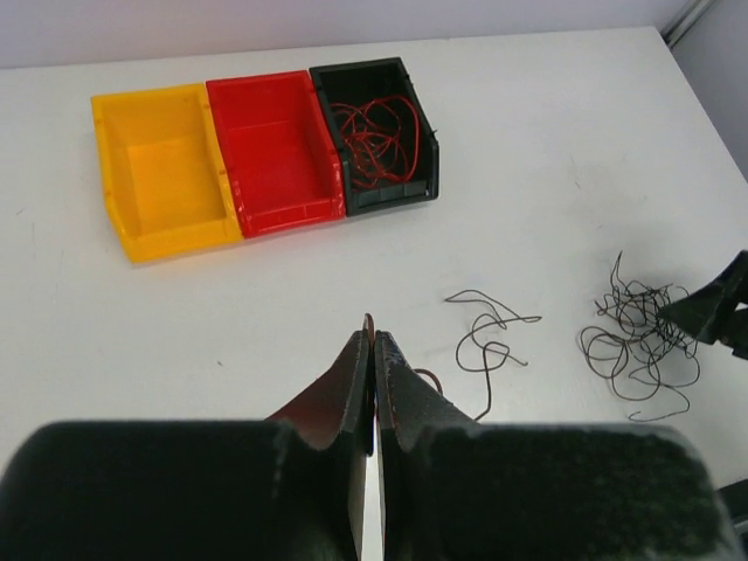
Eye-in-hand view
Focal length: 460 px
Length of the yellow bin located at [167, 189]?
=> 7.2 in
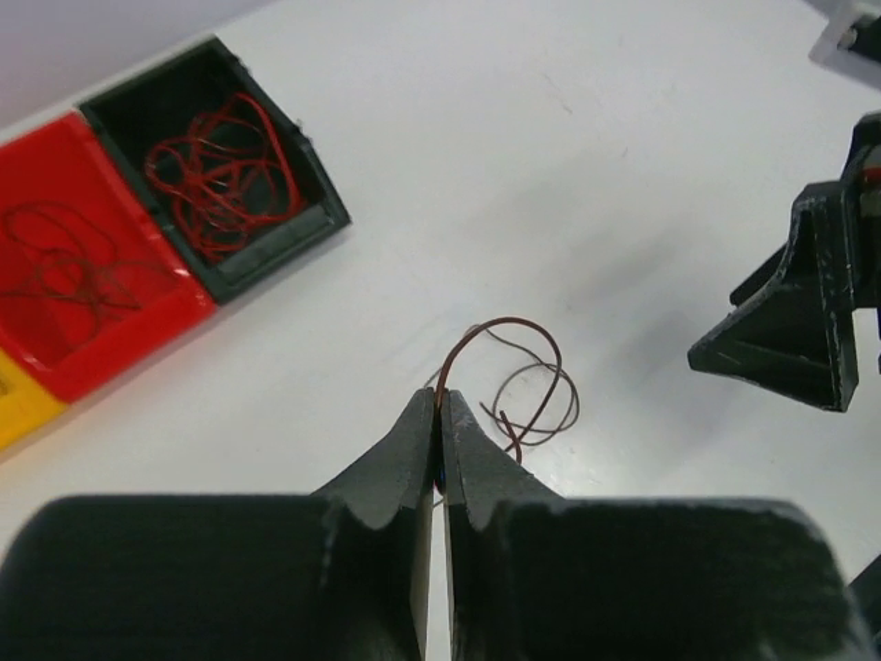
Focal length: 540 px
Length of the black bin located at [154, 106]?
=> 7.2 in
